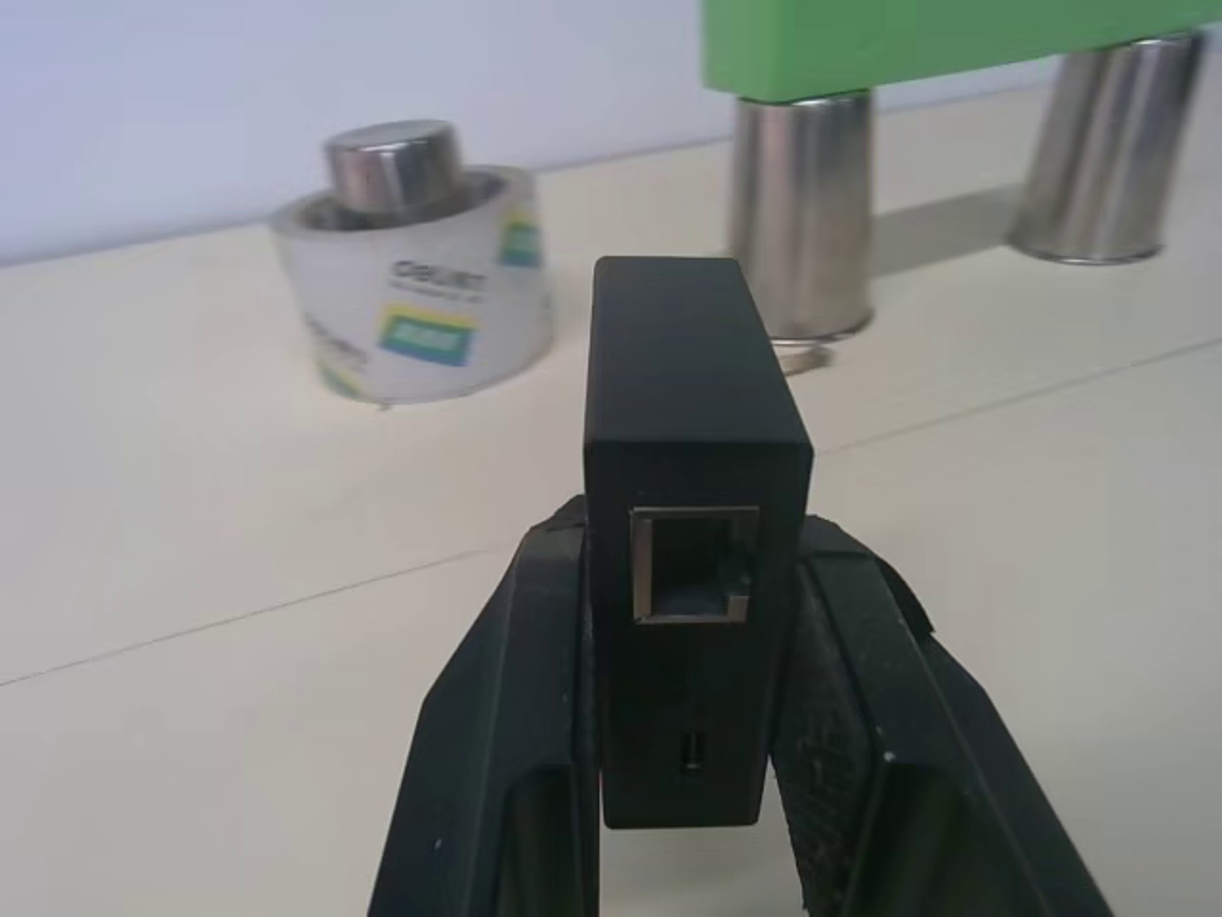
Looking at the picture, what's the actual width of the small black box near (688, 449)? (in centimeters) 2.0 cm
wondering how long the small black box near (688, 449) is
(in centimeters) 7.2 cm
